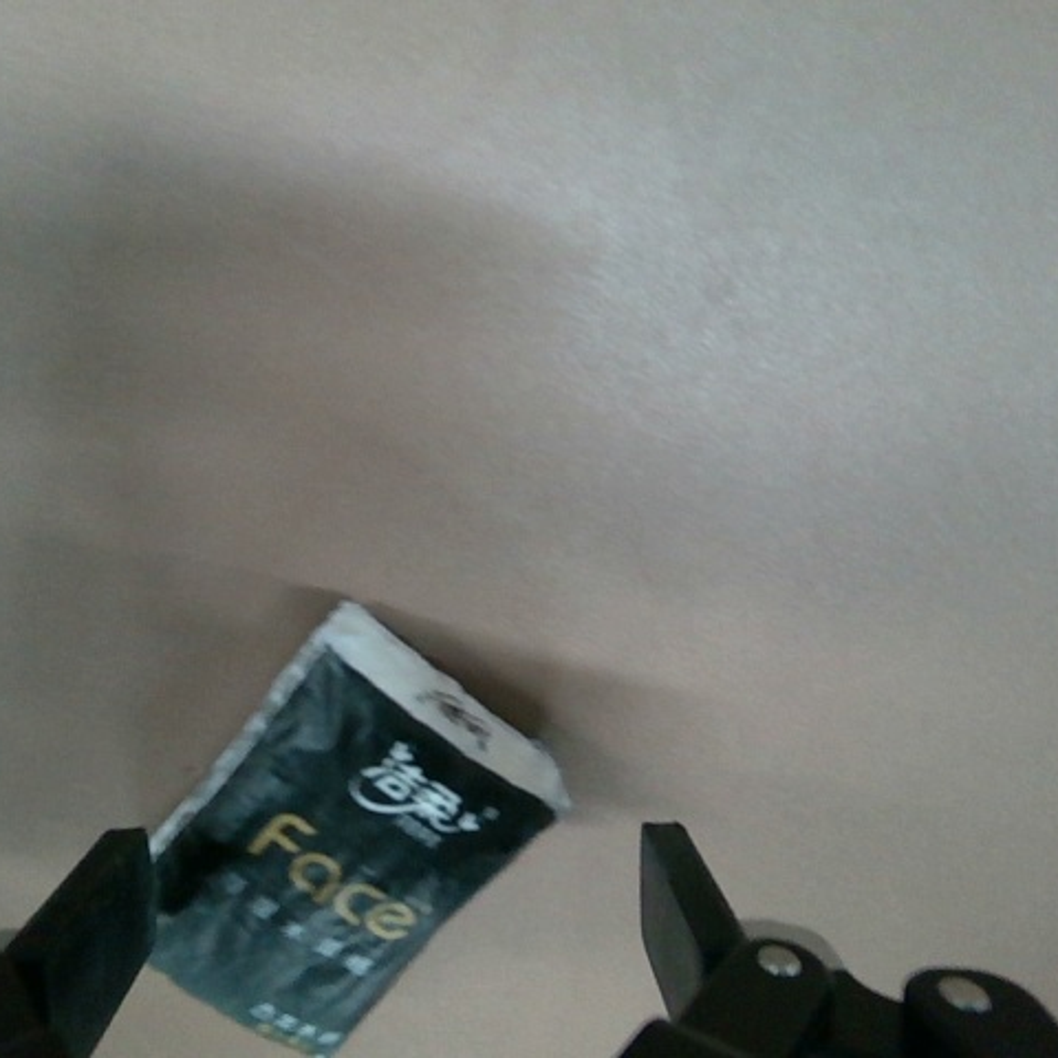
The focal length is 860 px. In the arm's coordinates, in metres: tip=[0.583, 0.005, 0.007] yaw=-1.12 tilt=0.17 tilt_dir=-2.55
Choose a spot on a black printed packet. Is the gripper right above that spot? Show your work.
Black printed packet: at (360, 869)
Spot straight below the gripper: (396, 842)
Offset right in the image: about -0.006 m
Offset up in the image: about 0.006 m, ignoring height (the point only appears below the landing spot because of the viewpoint)
Image right, in the arm's axes = (cos(yaw), sin(yaw)) = (cos(-1.12), sin(-1.12)) = (0.436, -0.900)
Image up, in the arm's axes = (-sin(yaw), cos(yaw)) = (0.900, 0.436)
Move = offset right * image right + offset up * image up = -0.006 * (0.436, -0.900) + 0.006 * (0.900, 0.436) = (0.003, 0.008) m
Goal = tip + move = (0.583, 0.005) + (0.003, 0.008) = (0.586, 0.013) m
Distance to move = sqrt(0.003^2 + 0.008^2) = 0.009 m
Lined up (within 0.02 m)? 0.009 < 0.02, so yes
